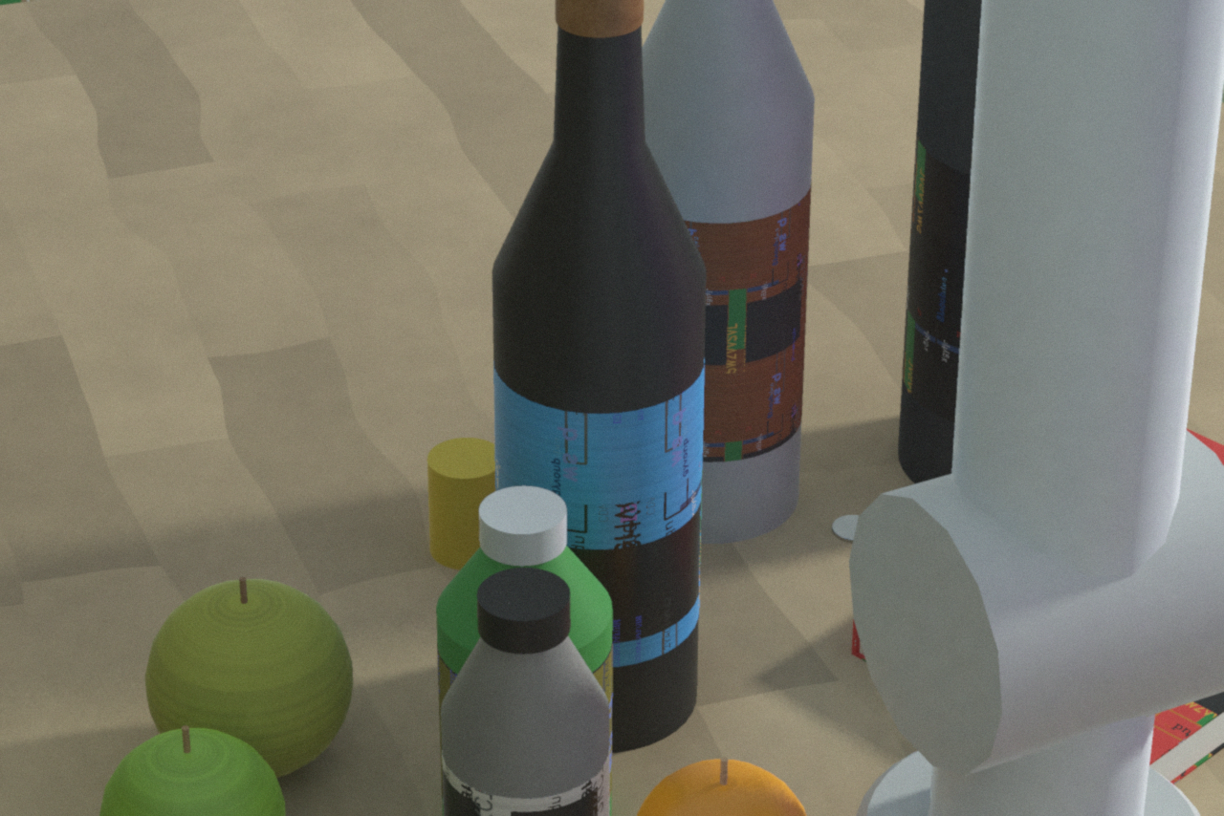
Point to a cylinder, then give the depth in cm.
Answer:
[458, 497], 129.7 cm

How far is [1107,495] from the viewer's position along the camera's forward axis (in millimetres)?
1005

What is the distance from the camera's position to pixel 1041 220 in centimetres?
96.0

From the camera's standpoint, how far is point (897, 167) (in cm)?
161.8

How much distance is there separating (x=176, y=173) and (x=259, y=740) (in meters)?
0.52

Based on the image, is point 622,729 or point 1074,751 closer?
point 1074,751

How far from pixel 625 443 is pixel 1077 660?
0.20 m

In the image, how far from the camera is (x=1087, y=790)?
1067mm

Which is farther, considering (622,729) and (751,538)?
(751,538)

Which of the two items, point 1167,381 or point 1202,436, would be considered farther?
point 1202,436

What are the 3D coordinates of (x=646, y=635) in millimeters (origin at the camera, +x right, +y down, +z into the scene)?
(13, 84, 1189)

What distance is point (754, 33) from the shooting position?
4.042ft

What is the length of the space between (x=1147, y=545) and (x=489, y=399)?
0.46 meters

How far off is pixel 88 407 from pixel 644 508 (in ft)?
1.18

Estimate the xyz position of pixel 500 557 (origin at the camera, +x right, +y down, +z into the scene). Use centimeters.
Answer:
(-3.8, 5.1, 110.3)

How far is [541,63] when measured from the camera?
1719 mm

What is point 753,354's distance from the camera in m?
1.29

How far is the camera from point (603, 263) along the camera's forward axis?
111.1 cm
